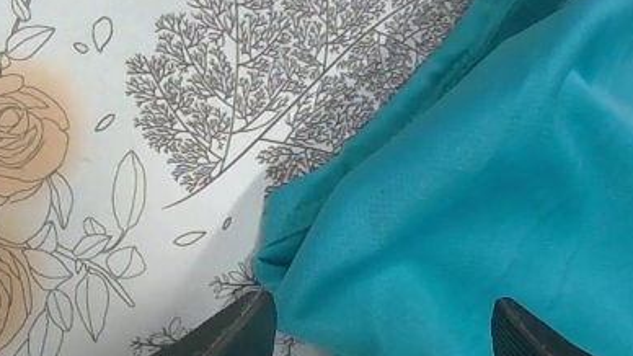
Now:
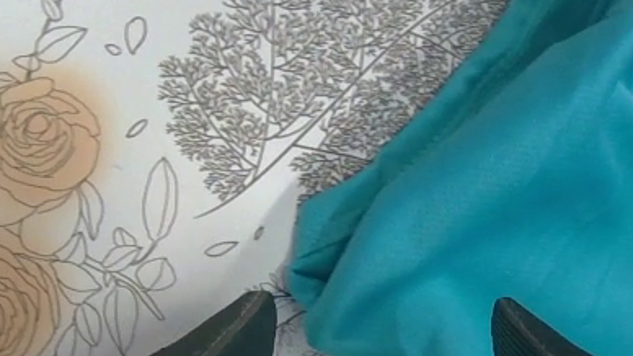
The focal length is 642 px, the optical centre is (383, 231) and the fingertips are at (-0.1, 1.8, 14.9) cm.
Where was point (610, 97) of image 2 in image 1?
[563, 85]
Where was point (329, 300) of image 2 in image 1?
[292, 285]
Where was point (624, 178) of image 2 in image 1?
[583, 166]
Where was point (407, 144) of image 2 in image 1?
[371, 137]
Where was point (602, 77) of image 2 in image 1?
[552, 66]
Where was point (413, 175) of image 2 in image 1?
[371, 162]
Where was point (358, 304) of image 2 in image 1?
[319, 288]
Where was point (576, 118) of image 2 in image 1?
[528, 105]
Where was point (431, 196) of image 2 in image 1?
[387, 182]
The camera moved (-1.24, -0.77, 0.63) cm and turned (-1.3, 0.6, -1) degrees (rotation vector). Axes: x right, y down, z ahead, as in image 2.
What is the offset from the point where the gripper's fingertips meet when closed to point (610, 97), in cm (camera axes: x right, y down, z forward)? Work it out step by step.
In image 1: (563, 85)
Lens distortion: small
Corrected for the turn = (563, 85) rotated by (1.3, -0.6, 1) degrees = (559, 73)
Disparity in x = 559 - 610 = -51 px
Pixels from centre = 559 - 383 = 176 px
Depth = (focal length · move right - pixels from centre · move ahead) / disparity = (642 · (-1.24) - 176 · 0.63) / (-51) = (-796.08 - 110.88) / (-51) = -906.96 / (-51) = 17.8 cm
Right of the camera = (x - centre x) · depth / focal length = (610 - 383) · 17.8 / 642 = 6.3 cm
Down from the camera = (y - centre y) · depth / focal length = (97 - 231) · 17.8 / 642 = -3.7 cm
From the fingertips = (right, down, depth) - fingertips = (6.3, -3.7, 17.8) - (-0.1, 1.8, 14.9) = (6.4, -5.5, 2.9) cm
Between the fingers? no
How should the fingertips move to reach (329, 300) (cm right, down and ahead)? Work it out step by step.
In image 1: (292, 285)
Lens distortion: small
Corrected for the turn = (292, 285) rotated by (1.3, -0.6, 1) degrees = (284, 269)
Disparity in x = 284 - 329 = -45 px
Pixels from centre = 284 - 383 = -99 px
Depth = (focal length · move right - pixels from centre · move ahead) / disparity = (642 · (-1.24) - (-99) · 0.63) / (-45) = (-796.08 - (-62.37)) / (-45) = -733.71 / (-45) = 16.3 cm
Right of the camera = (x - centre x) · depth / focal length = (329 - 383) · 16.3 / 642 = -1.4 cm
Down from the camera = (y - centre y) · depth / focal length = (300 - 231) · 16.3 / 642 = 1.8 cm
From the fingertips = (right, down, depth) - fingertips = (-1.4, 1.8, 16.3) - (-0.1, 1.8, 14.9) = (-1.3, 0.0, 1.4) cm
Between the fingers? maybe
